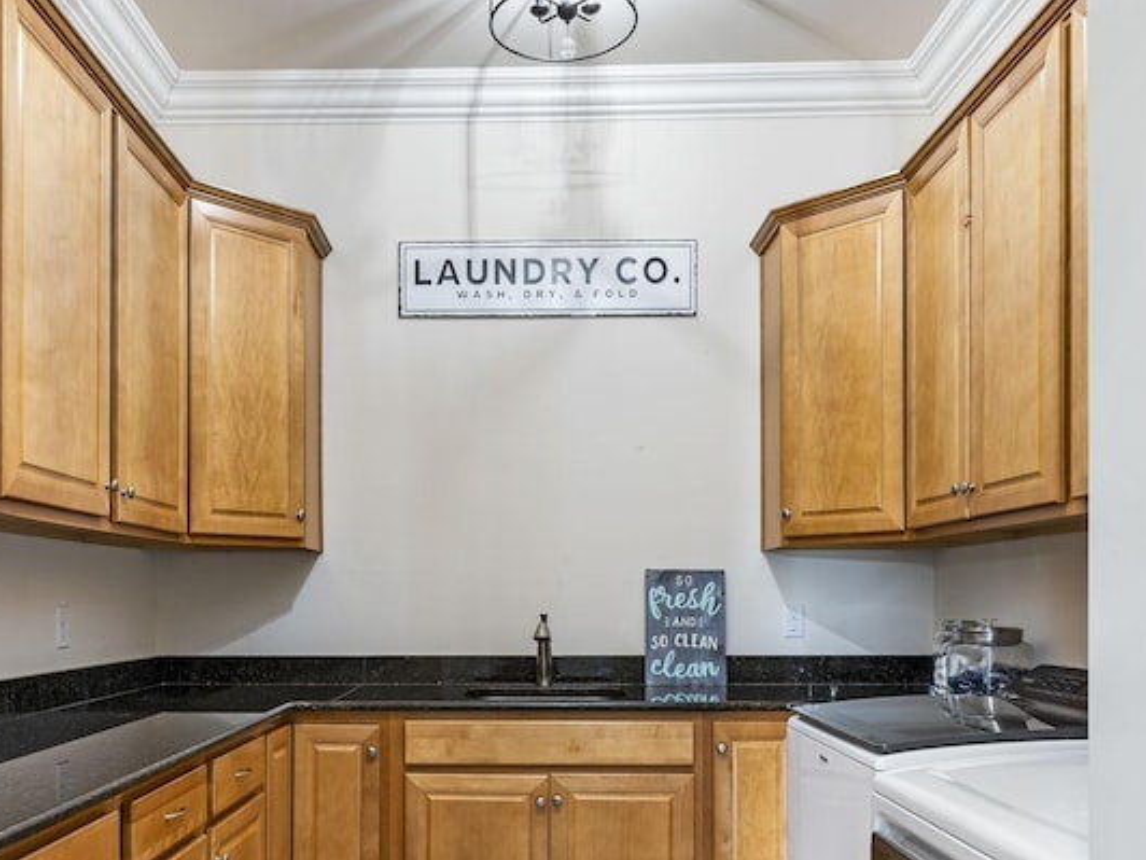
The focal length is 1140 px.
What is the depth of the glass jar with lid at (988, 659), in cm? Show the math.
Endpoints: (933, 659), (1032, 658)
Real size: about 25.0 cm
Apparent size = sqrt((1032 - 933)^2 + (659 - 658)^2) = 99 px
Depth = focal length * real size / apparent size = 1140 * 25.0 / 99 = 287.9 cm
